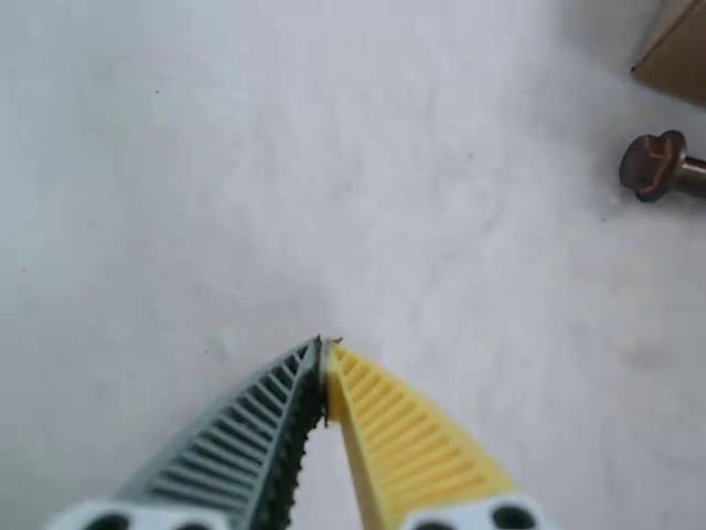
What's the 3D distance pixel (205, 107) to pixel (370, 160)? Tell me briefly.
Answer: Pixel (205, 107) and pixel (370, 160) are 2.4in apart.
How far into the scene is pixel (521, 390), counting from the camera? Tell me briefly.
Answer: Looking through the camera, pixel (521, 390) is about 5.9in away.
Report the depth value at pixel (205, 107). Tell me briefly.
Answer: The estimated depth of pixel (205, 107) from the camera is 6.8in.
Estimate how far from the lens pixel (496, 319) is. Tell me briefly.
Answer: The camera sees pixel (496, 319) at a depth of 6.0in.
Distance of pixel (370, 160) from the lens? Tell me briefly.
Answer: Pixel (370, 160) sits 6.5in from the camera.
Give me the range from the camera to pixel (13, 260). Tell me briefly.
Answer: The z-distance from the camera to pixel (13, 260) is 6.7in.
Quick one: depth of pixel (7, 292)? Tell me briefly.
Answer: Measured from the camera, pixel (7, 292) is 6.6in away.
